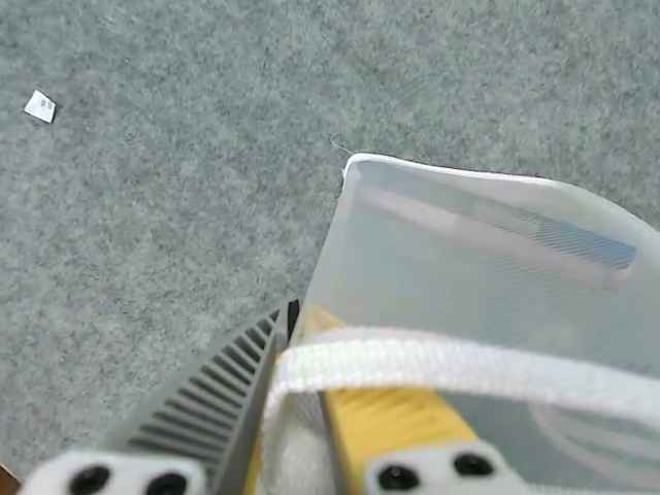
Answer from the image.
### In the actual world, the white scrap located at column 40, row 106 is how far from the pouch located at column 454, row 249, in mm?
about 219 mm

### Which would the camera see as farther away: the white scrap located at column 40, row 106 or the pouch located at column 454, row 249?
the white scrap

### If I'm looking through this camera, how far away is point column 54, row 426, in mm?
about 265 mm

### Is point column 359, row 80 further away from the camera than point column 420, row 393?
yes

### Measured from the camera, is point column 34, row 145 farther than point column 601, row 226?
yes

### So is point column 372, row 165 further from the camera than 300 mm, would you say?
no

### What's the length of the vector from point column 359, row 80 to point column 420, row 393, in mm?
about 225 mm

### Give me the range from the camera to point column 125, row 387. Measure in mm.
about 267 mm

